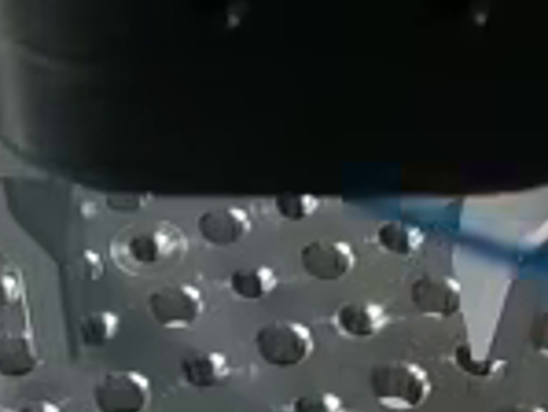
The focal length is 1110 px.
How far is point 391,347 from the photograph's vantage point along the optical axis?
185 mm

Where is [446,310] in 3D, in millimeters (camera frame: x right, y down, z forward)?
(29, 18, 193)

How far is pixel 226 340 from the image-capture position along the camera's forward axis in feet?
0.610

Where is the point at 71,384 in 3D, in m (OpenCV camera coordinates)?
(-0.033, 0.029, 0.179)

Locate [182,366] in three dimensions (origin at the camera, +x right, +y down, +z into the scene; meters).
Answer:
(-0.015, 0.026, 0.182)

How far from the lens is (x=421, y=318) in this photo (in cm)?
19.0

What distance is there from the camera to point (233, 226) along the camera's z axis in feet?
0.669

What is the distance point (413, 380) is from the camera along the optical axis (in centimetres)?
18.3

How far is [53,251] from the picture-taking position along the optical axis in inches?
5.81

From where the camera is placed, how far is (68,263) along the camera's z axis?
0.152m

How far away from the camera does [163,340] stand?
0.186 metres

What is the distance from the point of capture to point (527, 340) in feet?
0.615
